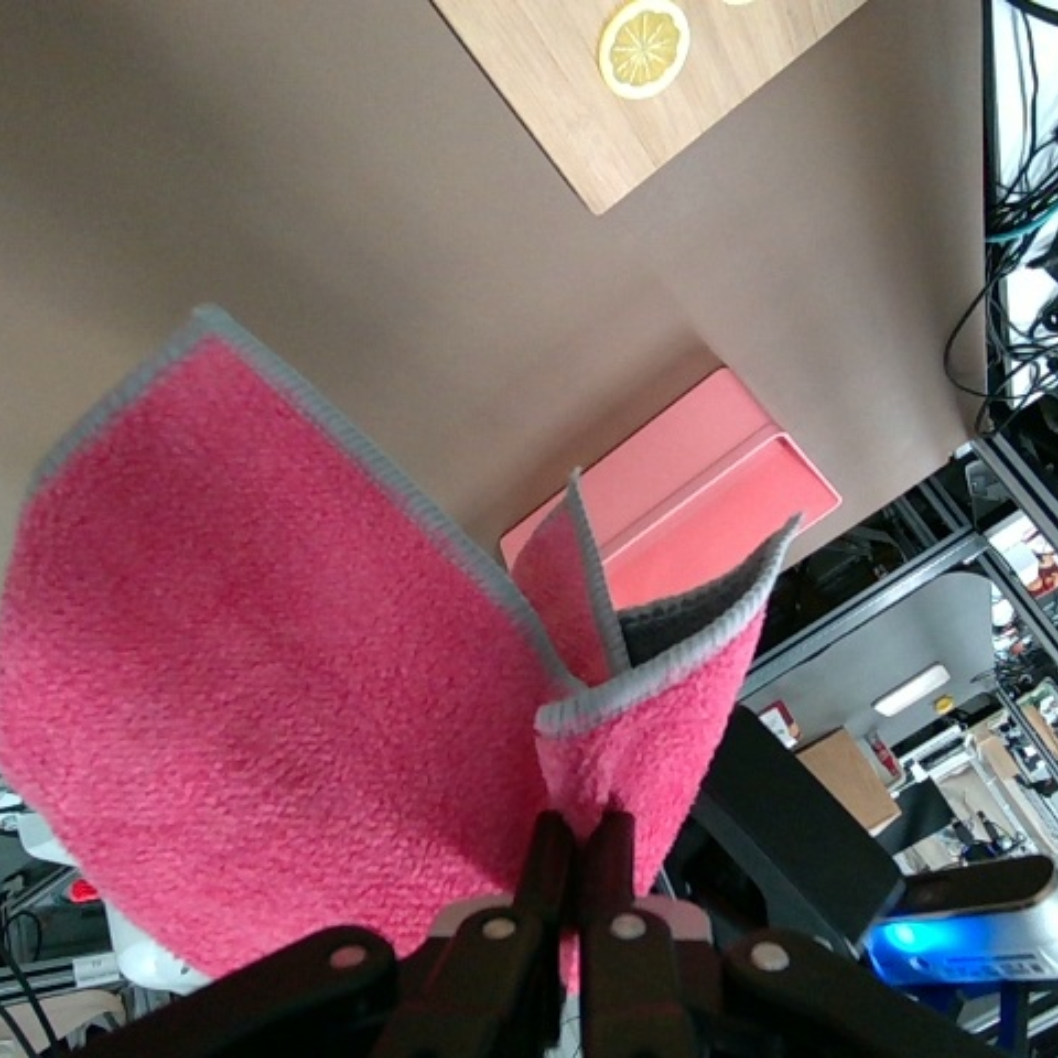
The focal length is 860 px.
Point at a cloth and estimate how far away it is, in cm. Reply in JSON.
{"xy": [256, 640], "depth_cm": 17.5}
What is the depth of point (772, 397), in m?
0.867
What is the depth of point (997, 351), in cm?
101.2
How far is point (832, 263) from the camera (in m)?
0.740
